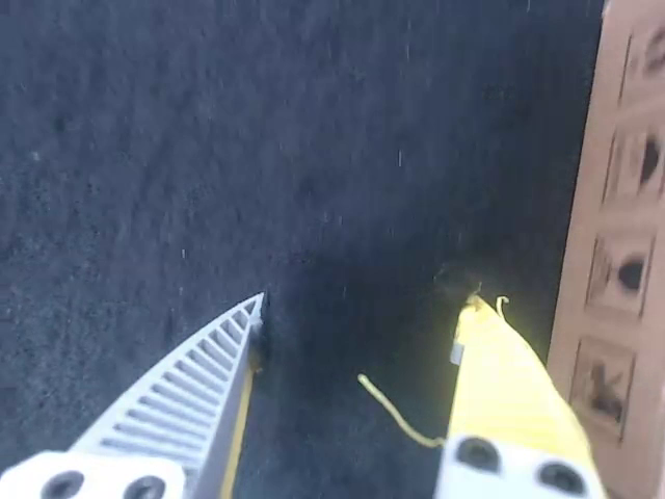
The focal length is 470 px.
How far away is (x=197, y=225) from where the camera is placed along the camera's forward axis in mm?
146

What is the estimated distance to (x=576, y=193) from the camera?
0.151 metres

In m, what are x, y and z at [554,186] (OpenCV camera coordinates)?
(0.075, -0.018, 0.152)

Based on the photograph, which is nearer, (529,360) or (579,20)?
(529,360)

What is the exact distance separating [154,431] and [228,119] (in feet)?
0.315

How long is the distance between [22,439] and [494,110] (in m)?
0.179

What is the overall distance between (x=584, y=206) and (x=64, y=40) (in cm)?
16.6

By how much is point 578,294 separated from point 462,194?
44 mm

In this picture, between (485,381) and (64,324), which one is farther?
(64,324)

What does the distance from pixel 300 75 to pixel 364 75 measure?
2.0 cm

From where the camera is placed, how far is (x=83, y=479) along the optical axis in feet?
0.230

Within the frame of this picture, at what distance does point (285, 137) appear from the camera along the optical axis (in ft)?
0.486

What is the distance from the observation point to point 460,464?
74 mm

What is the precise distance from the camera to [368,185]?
14.9 centimetres

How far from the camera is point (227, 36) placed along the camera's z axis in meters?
0.147

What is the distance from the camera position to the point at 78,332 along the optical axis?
0.145 meters

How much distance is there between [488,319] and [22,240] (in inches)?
5.36

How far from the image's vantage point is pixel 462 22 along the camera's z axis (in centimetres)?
15.1

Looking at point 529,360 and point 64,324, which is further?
point 64,324

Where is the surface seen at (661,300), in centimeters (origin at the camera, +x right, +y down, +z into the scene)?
(7.4, 1.3, 10.3)

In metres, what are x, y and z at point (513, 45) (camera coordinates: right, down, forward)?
(0.062, -0.063, 0.152)
